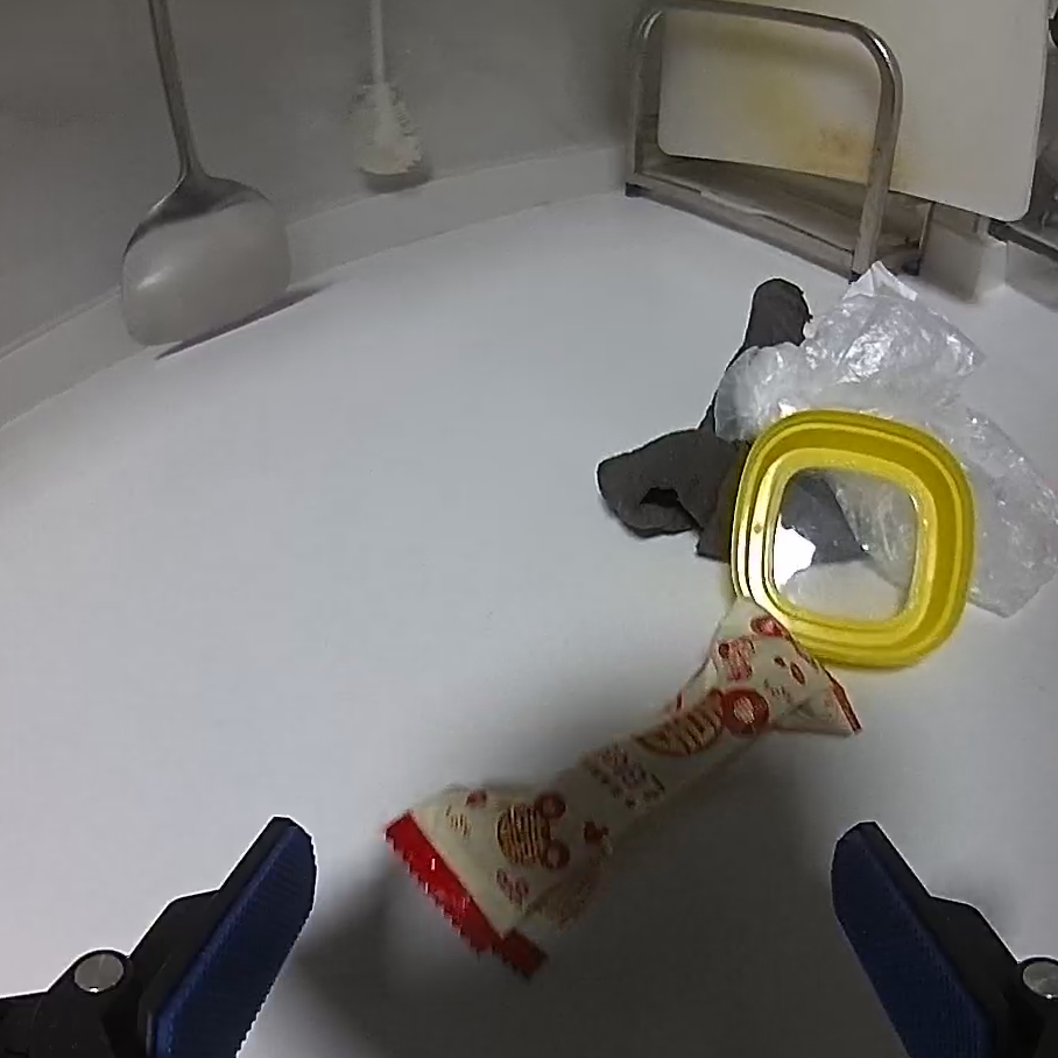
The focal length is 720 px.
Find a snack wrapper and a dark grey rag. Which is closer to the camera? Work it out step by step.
Snack wrapper: at (513, 861), depth ~ 13.5 cm
Dark grey rag: at (675, 482), depth ~ 21.2 cm
Depths: 13.5 < 21.2
Closer: snack wrapper
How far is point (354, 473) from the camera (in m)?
0.257
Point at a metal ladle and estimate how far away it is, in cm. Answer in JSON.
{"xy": [209, 256], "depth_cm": 28.7}
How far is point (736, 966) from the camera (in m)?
0.148
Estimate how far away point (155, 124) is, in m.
0.262
